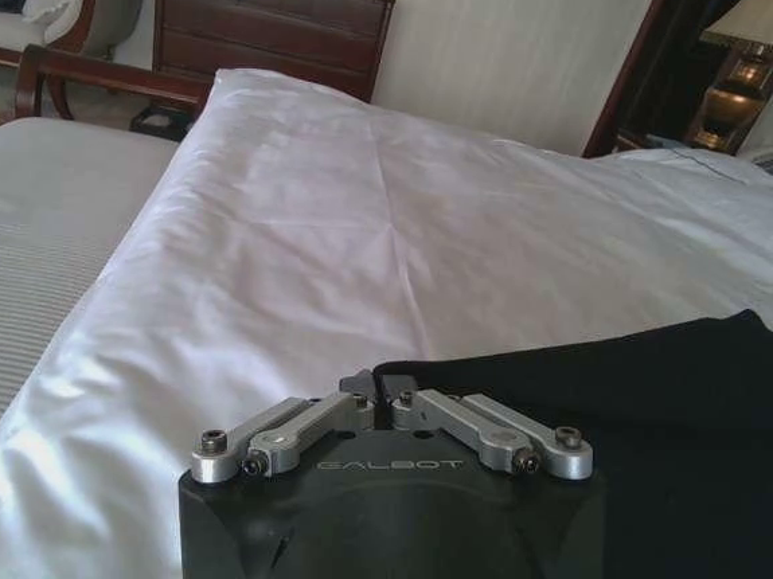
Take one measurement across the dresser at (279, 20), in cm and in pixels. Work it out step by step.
True size ≈ 114.2 cm
Opposite edges: (157, 4), (384, 35)
Apparent size = √((384 − 157)² + (35 − 4)²) = 229 px
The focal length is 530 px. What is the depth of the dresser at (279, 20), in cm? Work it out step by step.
Depth = focal length × true size ÷ apparent size = 530 × 114.2 ÷ 229 = 264.3 cm
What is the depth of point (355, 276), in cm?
59.2
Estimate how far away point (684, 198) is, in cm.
131.2
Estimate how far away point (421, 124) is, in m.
1.319
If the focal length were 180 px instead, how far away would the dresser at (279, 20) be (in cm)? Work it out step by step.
Depth = focal length × true size ÷ apparent size = 180 × 114.2 ÷ 229 = 89.8 cm
